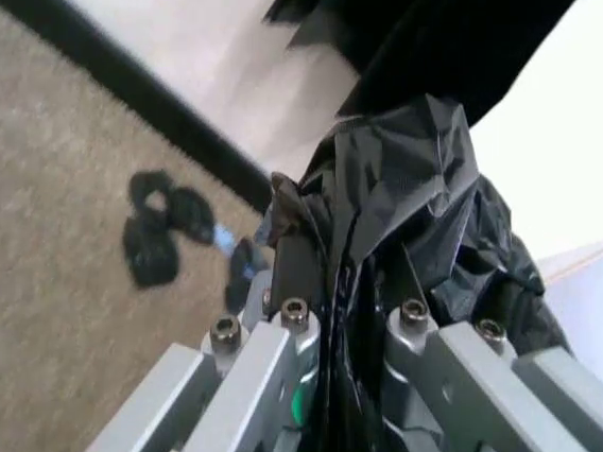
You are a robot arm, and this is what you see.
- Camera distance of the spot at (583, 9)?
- 36.8cm
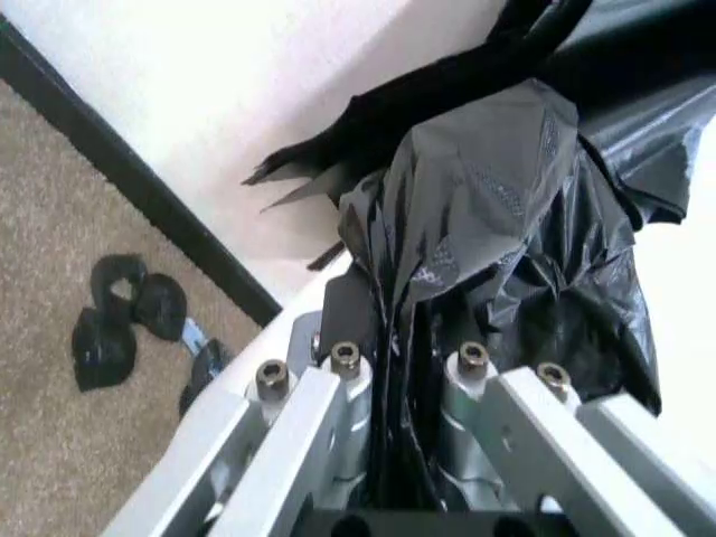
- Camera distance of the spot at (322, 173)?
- 27.6cm
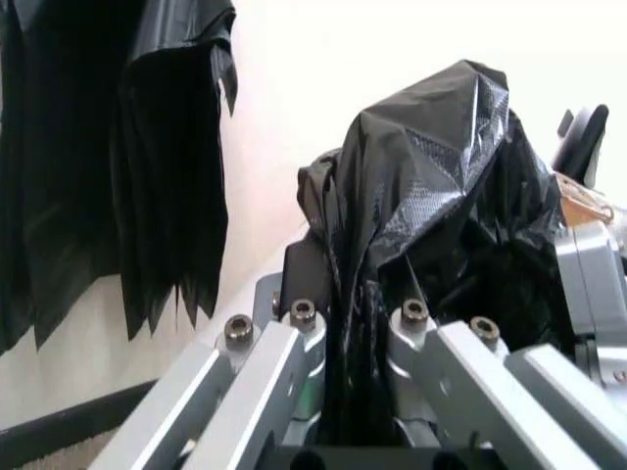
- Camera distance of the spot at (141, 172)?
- 29.3cm
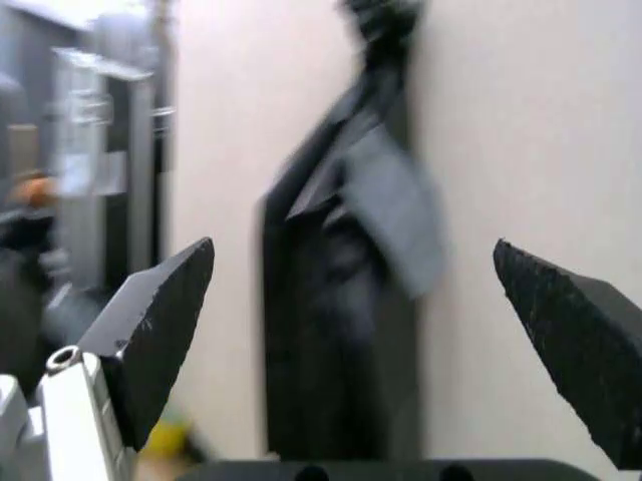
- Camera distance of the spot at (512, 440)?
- 28.3cm
